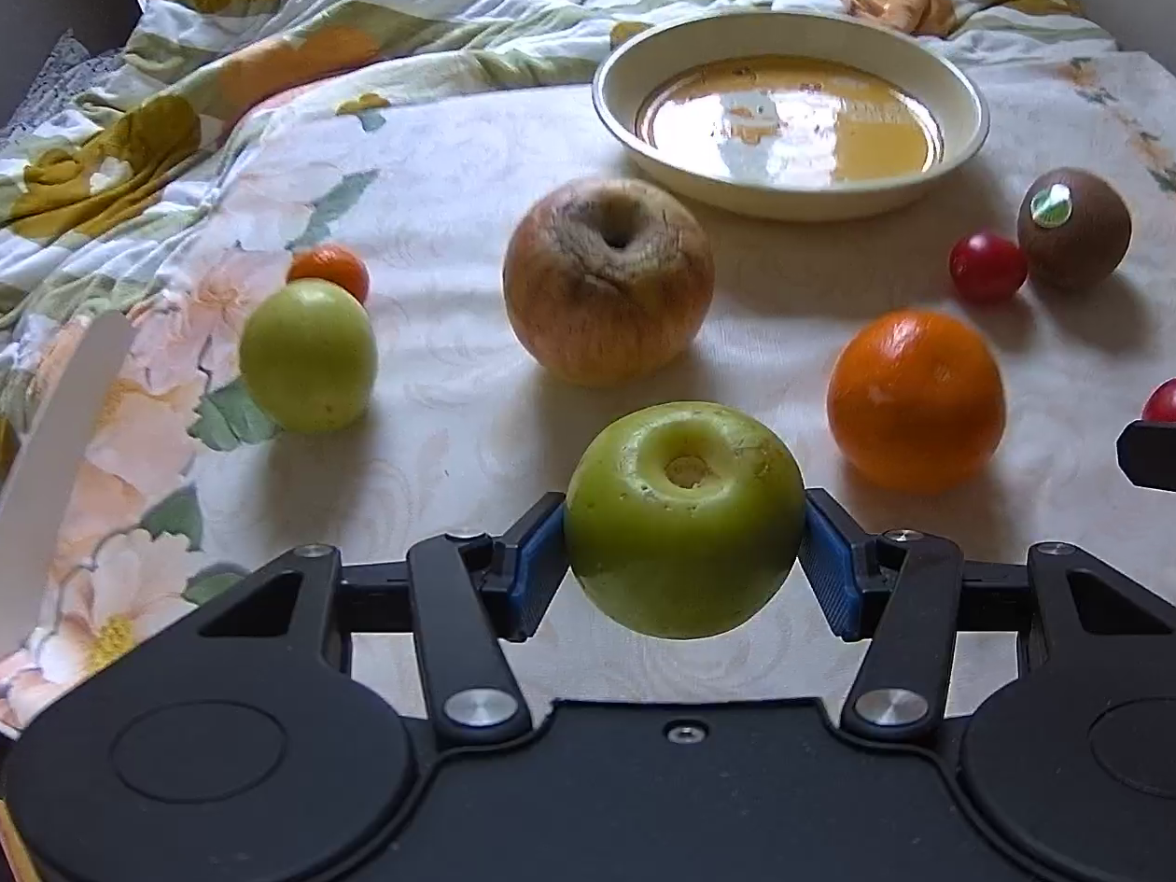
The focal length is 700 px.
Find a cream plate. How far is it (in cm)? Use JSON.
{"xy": [771, 153], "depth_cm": 32.6}
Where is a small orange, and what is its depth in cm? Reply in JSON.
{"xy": [917, 411], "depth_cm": 18.6}
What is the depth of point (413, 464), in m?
0.22
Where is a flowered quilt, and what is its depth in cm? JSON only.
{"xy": [263, 124], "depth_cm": 69.4}
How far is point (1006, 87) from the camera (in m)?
0.40
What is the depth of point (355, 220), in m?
0.31
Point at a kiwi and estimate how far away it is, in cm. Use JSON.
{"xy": [1071, 217], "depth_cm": 24.8}
